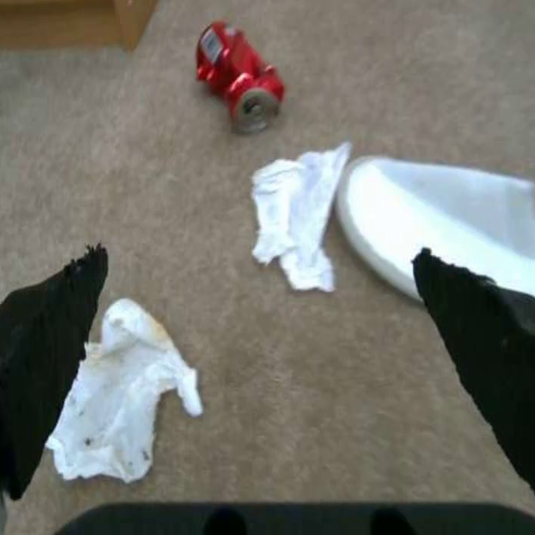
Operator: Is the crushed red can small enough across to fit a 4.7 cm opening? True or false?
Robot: false
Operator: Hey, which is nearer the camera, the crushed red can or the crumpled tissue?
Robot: the crumpled tissue
